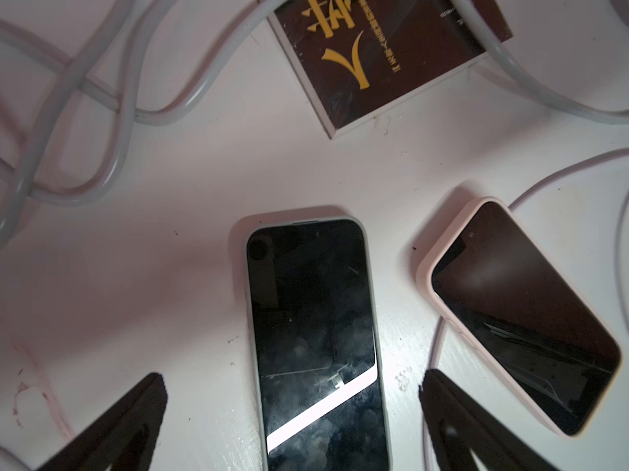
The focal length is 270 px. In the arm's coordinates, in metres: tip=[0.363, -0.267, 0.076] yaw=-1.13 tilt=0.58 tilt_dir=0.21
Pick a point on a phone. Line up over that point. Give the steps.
Phone: pixel (310, 288)
Spot straight below the gripper: (280, 339)
Offset right in the picture: about 0.018 m
Offset up in the picture: about 0.026 m
Picture right, in the arm's axes = (cos(yaw), sin(yaw)) = (cos(-1.13), sin(-1.13)) = (0.427, -0.904)
Picture up, in the arm's axes = (-sin(yaw), cos(yaw)) = (0.904, 0.427)
Move = offset right * picture right + offset up * picture up = 0.018 * (0.427, -0.904) + 0.026 * (0.904, 0.427) = (0.031, -0.005) m
Goal = tip + move = (0.363, -0.267) + (0.031, -0.005) = (0.394, -0.272) m
Length of the move = sqrt(0.031^2 + (-0.005)^2) = 0.031 m
Lined up before moving (within 0.02 m)? 0.031 >= 0.02, so no
